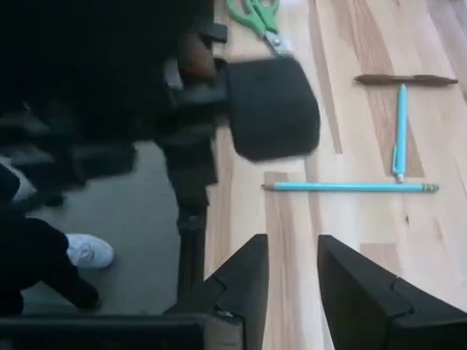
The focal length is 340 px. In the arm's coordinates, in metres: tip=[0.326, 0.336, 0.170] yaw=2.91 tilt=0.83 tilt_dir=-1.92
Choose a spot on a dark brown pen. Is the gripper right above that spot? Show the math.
Dark brown pen: pixel (369, 79)
Where the gripper would land: (245, 311)
Gap right in the image ~ 0.147 m
Gap up in the image ~ 0.272 m
Image right, in the arm's axes = (cos(yaw), sin(yaw)) = (cos(2.91), sin(2.91)) = (-0.973, 0.230)
Image up, in the arm's axes = (-sin(yaw), cos(yaw)) = (-0.230, -0.973)
Move = gap right * image right + gap up * image up = 0.147 * (-0.973, 0.230) + 0.272 * (-0.230, -0.973) = (-0.206, -0.231) m
New position = tip + move = (0.326, 0.336) + (-0.206, -0.231) = (0.120, 0.105) m
Length of the move = sqrt((-0.206)**2 + (-0.231)**2) = 0.310 m
Lined up (within 0.02 m)? 0.310 >= 0.02, so no
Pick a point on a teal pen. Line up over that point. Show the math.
Teal pen: pixel (402, 107)
Where the gripper would land: (245, 311)
Gap right in the image ~ 0.180 m
Gap up in the image ~ 0.230 m
Image right, in the arm's axes = (cos(yaw), sin(yaw)) = (cos(2.91), sin(2.91)) = (-0.973, 0.230)
Image up, in the arm's axes = (-sin(yaw), cos(yaw)) = (-0.230, -0.973)
Move = gap right * image right + gap up * image up = 0.180 * (-0.973, 0.230) + 0.230 * (-0.230, -0.973) = (-0.228, -0.182) m
New position = tip + move = (0.326, 0.336) + (-0.228, -0.182) = (0.098, 0.154) m
Length of the move = sqrt((-0.228)**2 + (-0.182)**2) = 0.292 m
Lined up already (within 0.02 m)? 0.292 >= 0.02, so no
